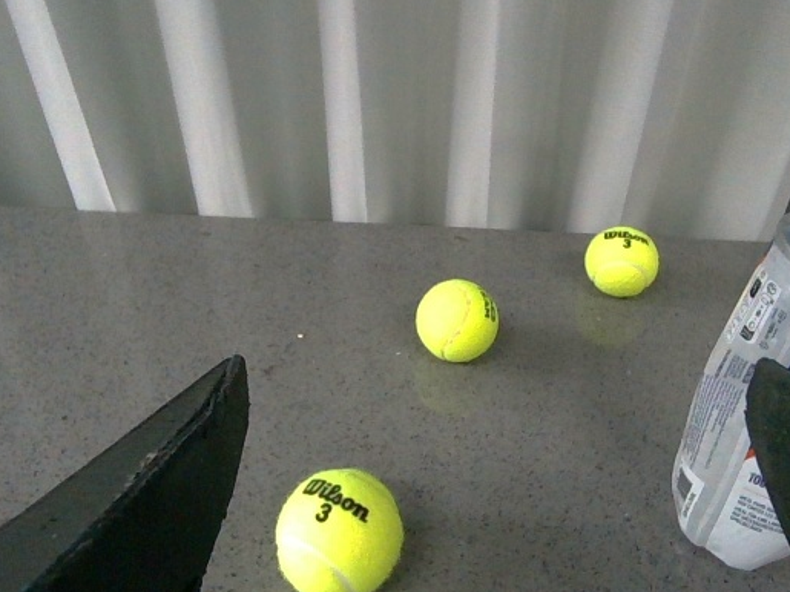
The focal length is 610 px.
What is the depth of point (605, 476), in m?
0.42
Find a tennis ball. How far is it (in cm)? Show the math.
Location: (338, 536)
Edge pixels: (275, 536), (404, 536)
Size in pixels = 404 − 275 = 129 px
Actual size ≈ 6.8 cm
Depth = focal length × actual size ÷ size in pixels = 610 × 6.8 ÷ 129 = 32.2 cm
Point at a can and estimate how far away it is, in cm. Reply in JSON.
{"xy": [732, 411], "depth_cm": 32.5}
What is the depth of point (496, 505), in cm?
39.3
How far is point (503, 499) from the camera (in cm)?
39.8
